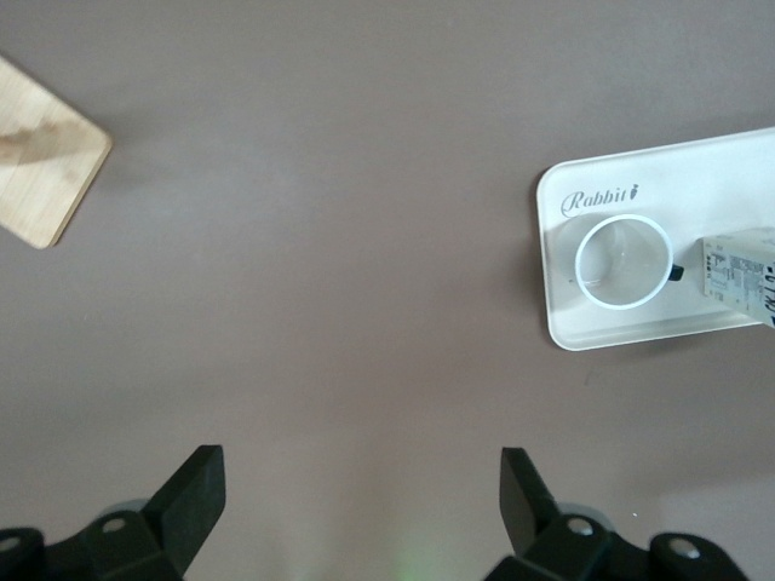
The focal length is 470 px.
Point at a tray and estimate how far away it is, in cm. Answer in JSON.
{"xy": [709, 187], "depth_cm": 52.3}
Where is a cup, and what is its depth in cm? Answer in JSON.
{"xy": [623, 253], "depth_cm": 54.2}
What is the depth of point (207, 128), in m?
0.521
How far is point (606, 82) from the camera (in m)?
0.503
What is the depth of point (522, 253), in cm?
54.7
